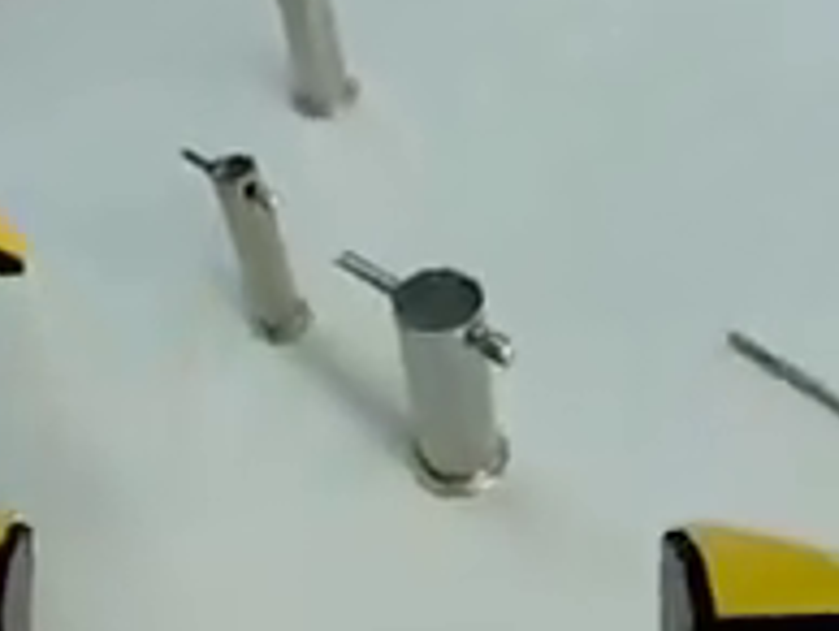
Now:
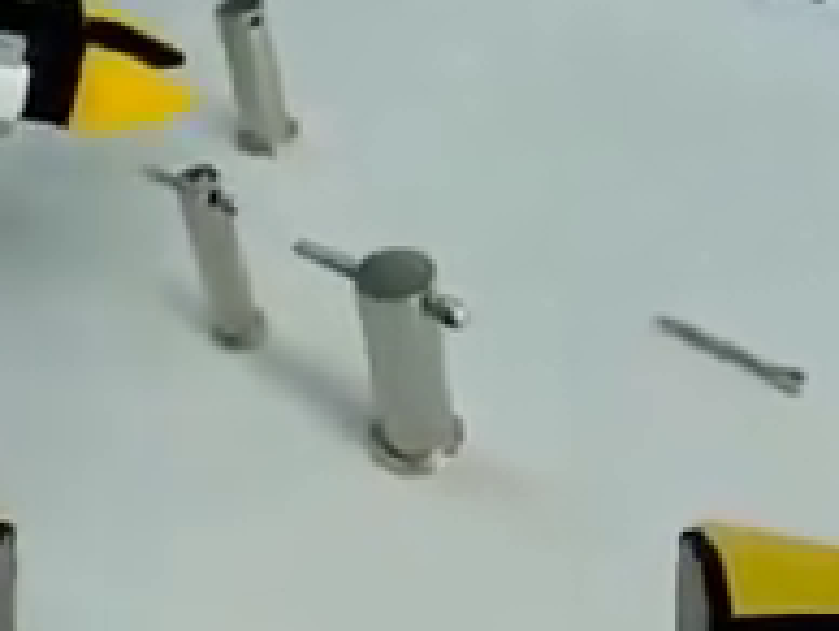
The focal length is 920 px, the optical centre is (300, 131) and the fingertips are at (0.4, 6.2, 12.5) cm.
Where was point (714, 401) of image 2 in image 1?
[782, 432]
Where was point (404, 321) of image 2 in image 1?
[447, 351]
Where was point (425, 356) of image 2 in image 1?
[470, 380]
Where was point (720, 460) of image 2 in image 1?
[778, 490]
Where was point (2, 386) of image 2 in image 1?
[35, 374]
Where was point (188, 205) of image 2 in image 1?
[225, 196]
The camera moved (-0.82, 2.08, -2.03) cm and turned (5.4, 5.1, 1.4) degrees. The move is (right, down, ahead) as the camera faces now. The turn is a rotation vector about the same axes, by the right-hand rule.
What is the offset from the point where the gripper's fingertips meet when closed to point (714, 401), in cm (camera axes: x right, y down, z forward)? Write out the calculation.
Match in image 1: (782, 432)
Lens distortion: too large to triangulate
Estimated depth ≈ 23.6 cm
Right of the camera ≈ 11.8 cm
Down from the camera ≈ 7.7 cm
From the fingertips = (right, down, depth) − fingertips = (11.8, 7.7, 23.6) − (0.4, 6.2, 12.5) = (11.4, 1.5, 11.1) cm
Between the fingers? no
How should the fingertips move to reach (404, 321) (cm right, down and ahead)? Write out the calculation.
Match in image 1: (447, 351)
Lens distortion: small
Corrected for the turn = (447, 351) rotated by (-5.4, -5.1, -1.4) degrees = (373, 439)
Parallax in y = 439 − 321 = 118 px
Pixels from centre = 439 − 131 = 308 px
Depth = (focal length × move down − pixels from centre × move ahead) ÷ parallax = (920 × 2.08 − 308 × (-2.03)) ÷ 118 = (1913.6 − (-625.24)) ÷ 118 = 2538.84 ÷ 118 = 21.5 cm
Right of the camera = (x − centre x) × depth ÷ focal length = (404 − 300) × 21.5 ÷ 920 = 2.4 cm
Down from the camera = (y − centre y) × depth ÷ focal length = (321 − 131) × 21.5 ÷ 920 = 4.4 cm
From the fingertips = (right, down, depth) − fingertips = (2.4, 4.4, 21.5) − (0.4, 6.2, 12.5) = (2.0, -1.8, 9.0) cm
Between the fingers? no
